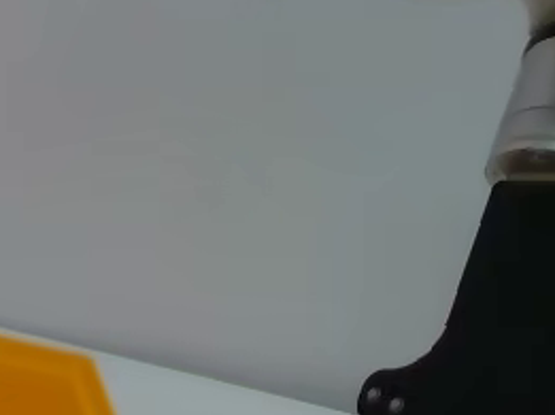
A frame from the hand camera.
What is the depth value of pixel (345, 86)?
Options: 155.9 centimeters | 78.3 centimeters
78.3 centimeters
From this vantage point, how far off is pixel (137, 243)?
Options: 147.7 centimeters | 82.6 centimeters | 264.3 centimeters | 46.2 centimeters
82.6 centimeters
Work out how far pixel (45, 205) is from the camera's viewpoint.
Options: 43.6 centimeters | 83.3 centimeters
83.3 centimeters
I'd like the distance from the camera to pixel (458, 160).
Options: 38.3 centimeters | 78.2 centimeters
78.2 centimeters
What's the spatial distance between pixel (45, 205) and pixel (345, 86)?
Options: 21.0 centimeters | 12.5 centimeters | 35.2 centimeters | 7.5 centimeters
21.0 centimeters
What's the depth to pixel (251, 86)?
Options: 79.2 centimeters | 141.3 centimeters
79.2 centimeters
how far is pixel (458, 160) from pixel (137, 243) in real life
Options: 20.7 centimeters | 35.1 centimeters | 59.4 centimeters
20.7 centimeters
